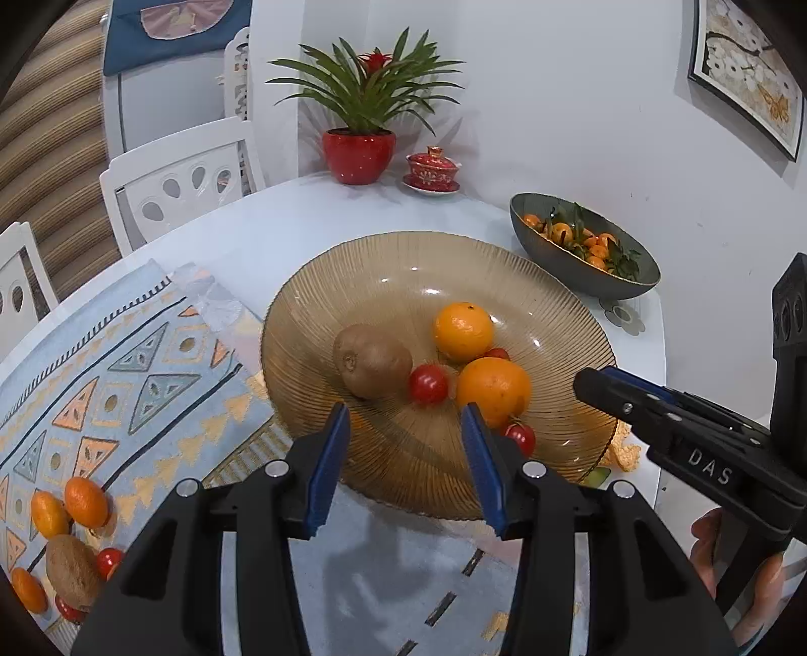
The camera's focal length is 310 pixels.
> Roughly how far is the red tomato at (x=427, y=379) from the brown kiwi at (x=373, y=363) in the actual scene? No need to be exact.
4 cm
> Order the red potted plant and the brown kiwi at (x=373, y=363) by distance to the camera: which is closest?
the brown kiwi
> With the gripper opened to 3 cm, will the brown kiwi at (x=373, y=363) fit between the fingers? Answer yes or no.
no
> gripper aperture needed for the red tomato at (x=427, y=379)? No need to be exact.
3 cm
